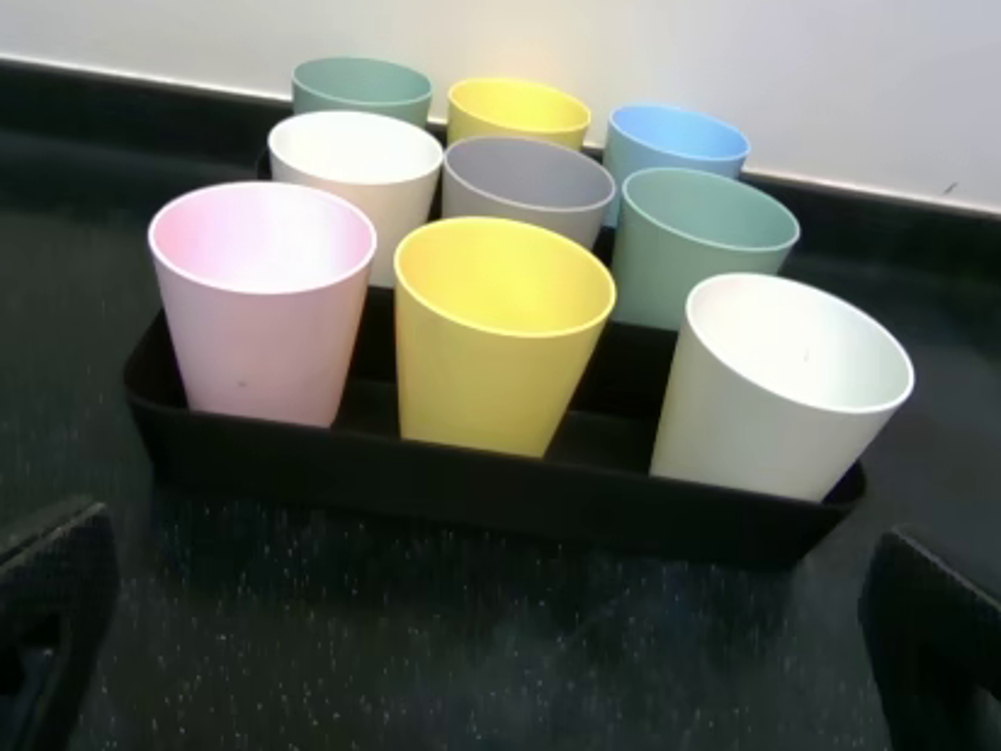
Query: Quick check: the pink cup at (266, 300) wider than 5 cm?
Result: Yes.
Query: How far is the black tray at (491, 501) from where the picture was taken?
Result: 27.6 cm.
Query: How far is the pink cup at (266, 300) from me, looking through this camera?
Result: 24.1 cm.
